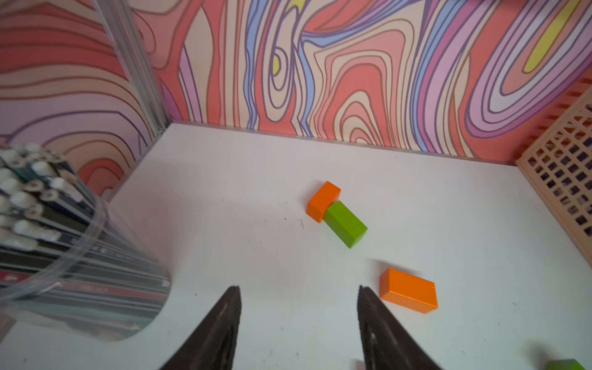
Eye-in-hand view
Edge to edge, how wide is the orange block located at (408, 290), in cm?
4 cm

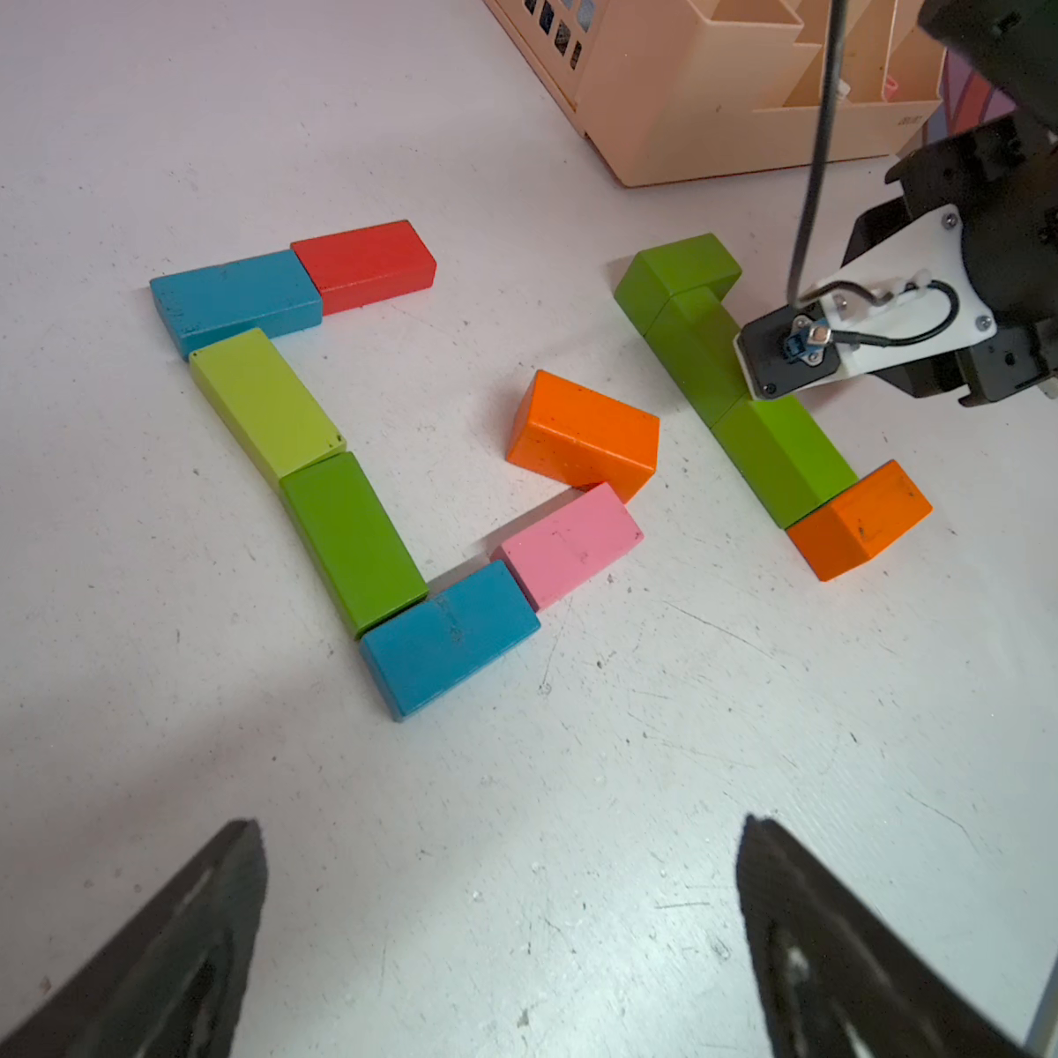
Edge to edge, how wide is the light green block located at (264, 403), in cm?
3 cm

